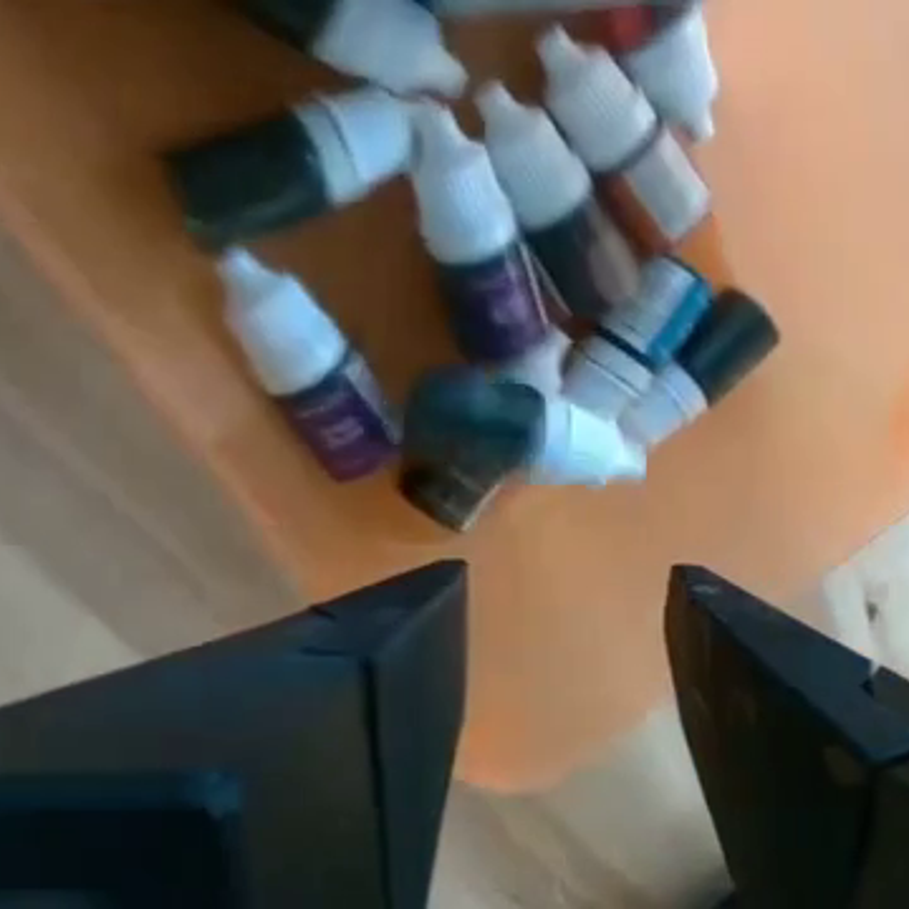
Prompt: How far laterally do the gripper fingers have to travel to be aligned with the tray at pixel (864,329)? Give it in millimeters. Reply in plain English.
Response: With respect to the gripper tips, the lateral displacement of the tray at pixel (864,329) is 91 millimeters right.

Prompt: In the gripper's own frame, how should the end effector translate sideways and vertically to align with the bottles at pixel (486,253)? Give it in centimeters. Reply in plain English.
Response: The sideways and vertical offset from the gripper's axis to the bottles at pixel (486,253) is 1.4 centimeters left and 3.8 centimeters up.

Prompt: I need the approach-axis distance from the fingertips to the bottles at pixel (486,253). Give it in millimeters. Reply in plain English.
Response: The axial distance from the jaws to the bottles at pixel (486,253) is 58 millimeters.

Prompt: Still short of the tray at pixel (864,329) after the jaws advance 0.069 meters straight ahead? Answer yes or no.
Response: Yes

